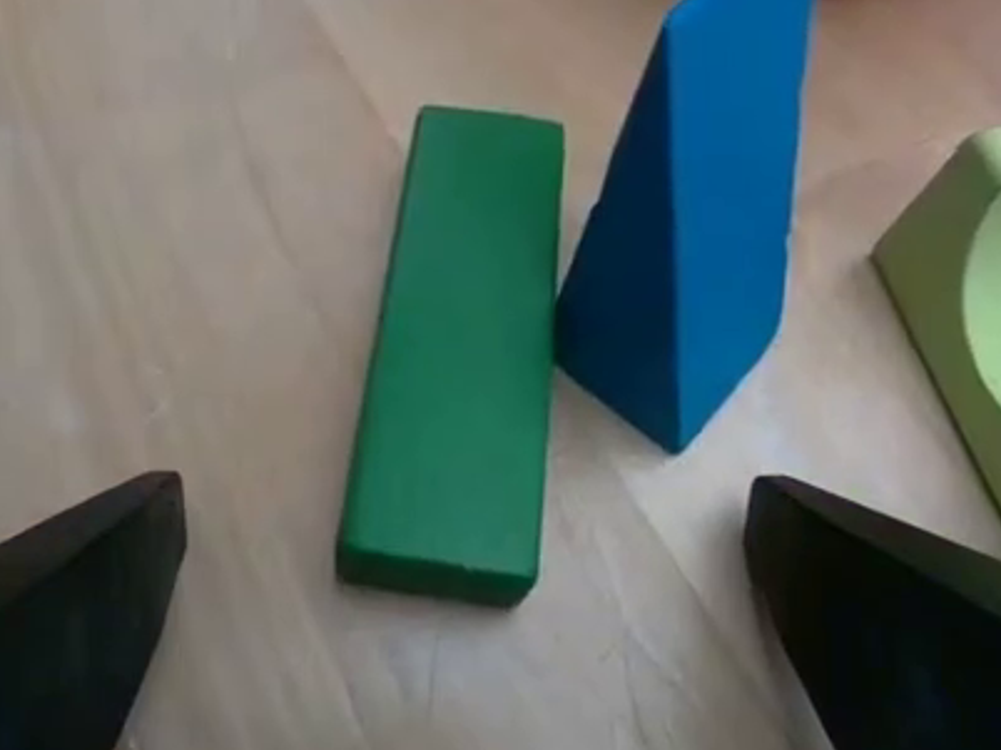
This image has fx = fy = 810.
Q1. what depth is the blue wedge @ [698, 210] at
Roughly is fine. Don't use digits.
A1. Nine centimetres.

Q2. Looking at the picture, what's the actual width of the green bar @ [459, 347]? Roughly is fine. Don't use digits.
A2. Two centimetres.

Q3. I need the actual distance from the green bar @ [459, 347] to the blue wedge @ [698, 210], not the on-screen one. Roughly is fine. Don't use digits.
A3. Three centimetres.

